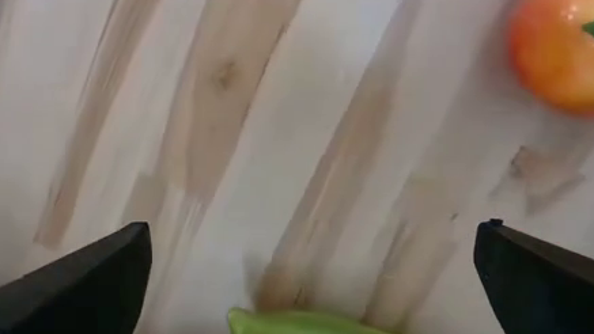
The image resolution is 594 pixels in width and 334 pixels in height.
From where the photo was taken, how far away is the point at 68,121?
233 millimetres

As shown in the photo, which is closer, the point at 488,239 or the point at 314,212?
the point at 488,239

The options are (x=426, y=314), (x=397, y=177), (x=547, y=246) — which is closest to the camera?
(x=547, y=246)

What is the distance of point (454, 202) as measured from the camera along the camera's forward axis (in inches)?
9.55

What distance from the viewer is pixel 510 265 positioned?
9.5cm

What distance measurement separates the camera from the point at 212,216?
24.7 centimetres

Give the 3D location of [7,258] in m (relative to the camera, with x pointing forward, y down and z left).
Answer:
(0.255, 0.055, 0.174)

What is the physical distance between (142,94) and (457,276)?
20.1cm

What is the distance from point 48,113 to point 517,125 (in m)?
0.249

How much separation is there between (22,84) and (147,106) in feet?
0.227

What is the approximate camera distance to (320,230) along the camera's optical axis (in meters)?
0.248

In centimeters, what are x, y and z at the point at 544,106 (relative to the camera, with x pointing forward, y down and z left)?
(22.8, -3.1, -12.5)

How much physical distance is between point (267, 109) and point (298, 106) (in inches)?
0.65

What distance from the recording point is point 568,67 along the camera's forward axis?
0.572ft

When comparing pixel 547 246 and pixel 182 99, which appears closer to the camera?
pixel 547 246

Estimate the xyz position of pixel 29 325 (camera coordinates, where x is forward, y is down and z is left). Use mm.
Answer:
(60, 22, 38)

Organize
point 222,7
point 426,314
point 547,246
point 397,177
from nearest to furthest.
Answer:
1. point 547,246
2. point 222,7
3. point 397,177
4. point 426,314

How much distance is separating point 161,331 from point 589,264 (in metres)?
0.244

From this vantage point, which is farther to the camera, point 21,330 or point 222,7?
point 222,7

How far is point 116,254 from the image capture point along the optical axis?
8.5cm

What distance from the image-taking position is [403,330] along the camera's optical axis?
10.38 inches

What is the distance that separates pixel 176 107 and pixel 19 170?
99mm

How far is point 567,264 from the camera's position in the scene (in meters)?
0.083
